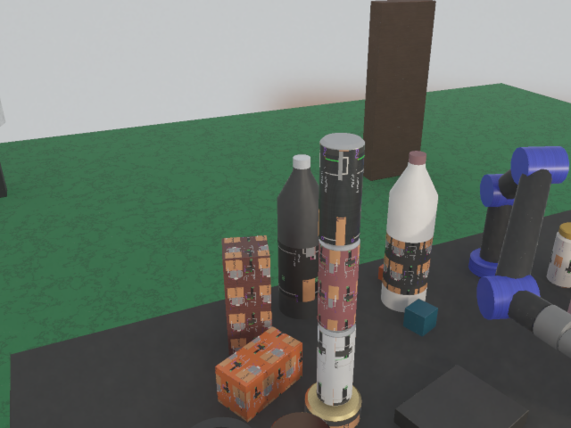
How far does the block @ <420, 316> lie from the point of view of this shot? Approx. 97.6 centimetres
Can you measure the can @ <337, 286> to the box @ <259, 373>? Approx. 20.8 centimetres
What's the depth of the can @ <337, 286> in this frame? Approx. 70.4 centimetres
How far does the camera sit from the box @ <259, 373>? Approx. 81.3 centimetres
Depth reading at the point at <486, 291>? Approx. 84.8 centimetres
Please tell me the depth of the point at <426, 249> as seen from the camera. Approx. 100.4 centimetres
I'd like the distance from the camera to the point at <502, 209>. Approx. 109.5 centimetres
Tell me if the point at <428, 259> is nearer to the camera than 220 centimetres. Yes
